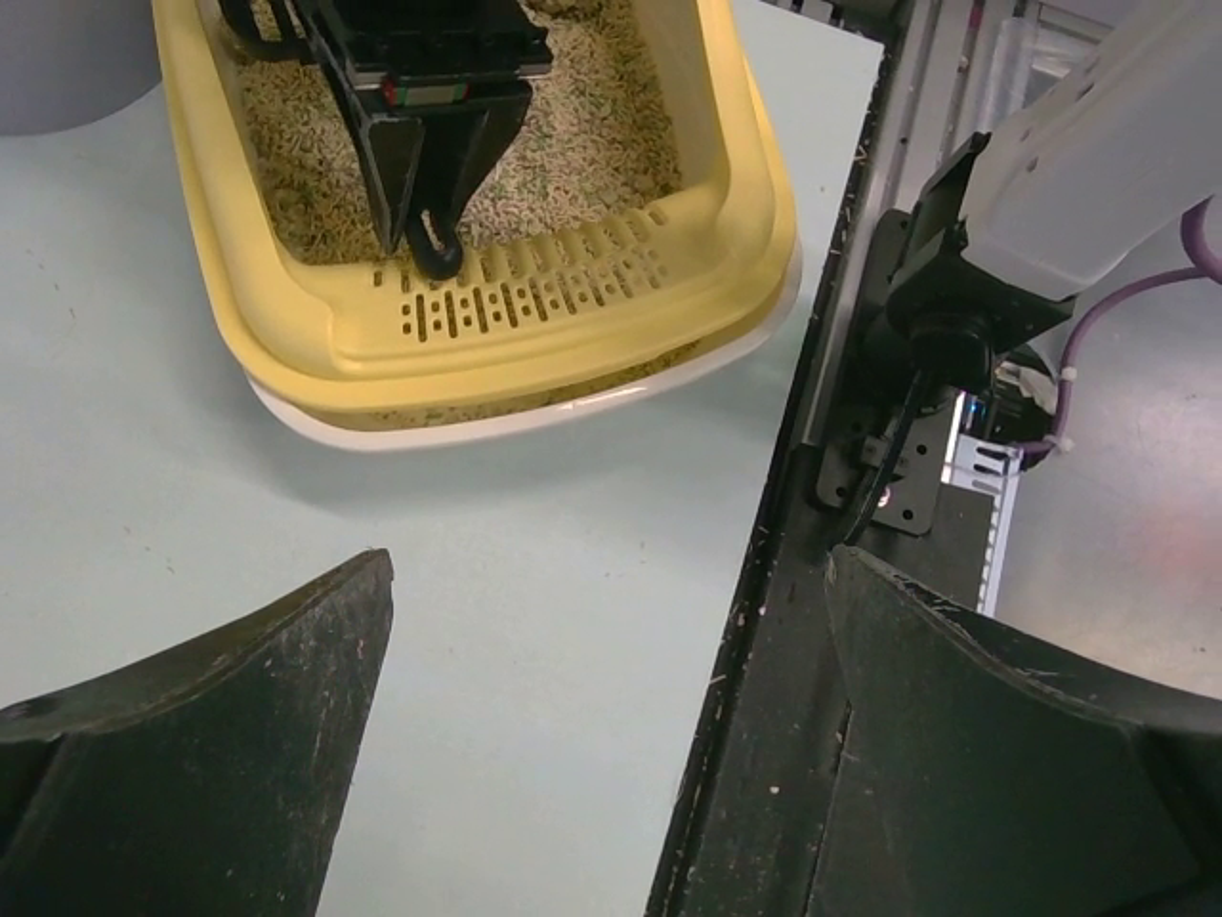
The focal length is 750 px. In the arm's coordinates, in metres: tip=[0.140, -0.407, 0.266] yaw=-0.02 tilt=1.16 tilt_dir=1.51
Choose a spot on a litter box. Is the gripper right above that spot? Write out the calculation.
Litter box: at (375, 358)
Where the gripper would land: (567, 631)
Gap right in the picture ≈ -0.085 m
Gap up in the picture ≈ 0.105 m
Picture right, in the arm's axes = (cos(yaw), sin(yaw)) = (cos(-0.02), sin(-0.02)) = (1.000, -0.020)
Picture up, in the arm's axes = (-sin(yaw), cos(yaw)) = (0.020, 1.000)
Move = gap right × picture right + gap up × picture up = -0.085 × (1.000, -0.020) + 0.105 × (0.020, 1.000) = (-0.083, 0.107) m
New position = tip + move = (0.140, -0.407) + (-0.083, 0.107) = (0.057, -0.300) m
Length of the move = √((-0.083)² + 0.107²) = 0.135 m
Lined up (within 0.02 m)? 0.135 ≥ 0.02, so no
